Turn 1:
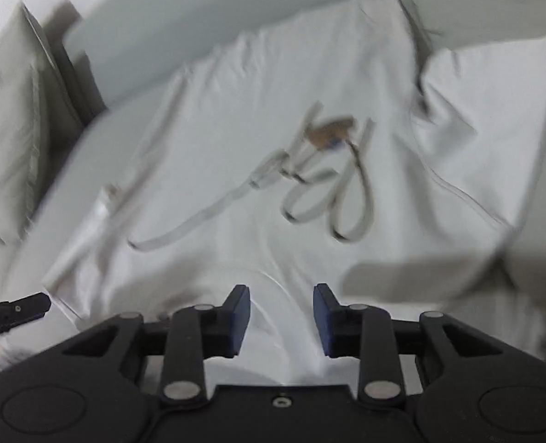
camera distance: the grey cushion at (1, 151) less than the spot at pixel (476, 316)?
No.
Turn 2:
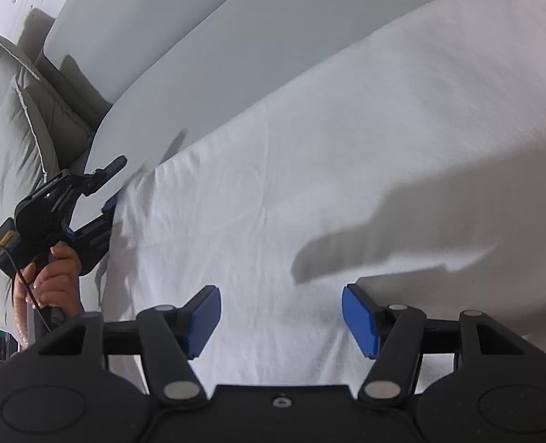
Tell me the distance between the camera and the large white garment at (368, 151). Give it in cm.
20.9
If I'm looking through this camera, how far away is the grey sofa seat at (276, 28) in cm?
33.2
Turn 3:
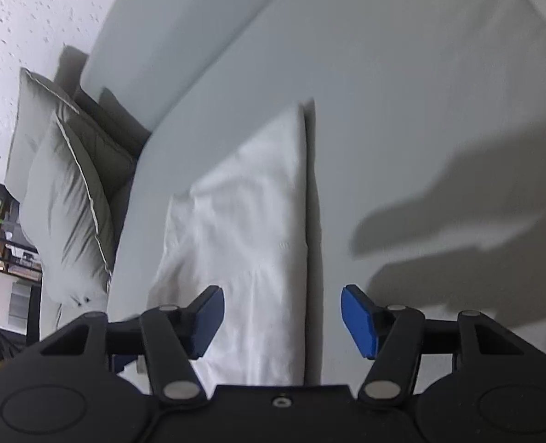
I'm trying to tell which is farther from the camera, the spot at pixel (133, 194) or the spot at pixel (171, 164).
spot at pixel (133, 194)
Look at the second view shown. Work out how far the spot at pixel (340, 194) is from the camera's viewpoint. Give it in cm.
21.6
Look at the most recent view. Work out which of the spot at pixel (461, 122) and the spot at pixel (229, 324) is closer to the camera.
spot at pixel (461, 122)
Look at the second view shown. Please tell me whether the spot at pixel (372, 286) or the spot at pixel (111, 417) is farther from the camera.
spot at pixel (372, 286)
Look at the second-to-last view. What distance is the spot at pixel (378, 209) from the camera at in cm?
19.2
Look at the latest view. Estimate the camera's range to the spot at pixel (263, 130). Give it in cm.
34.5
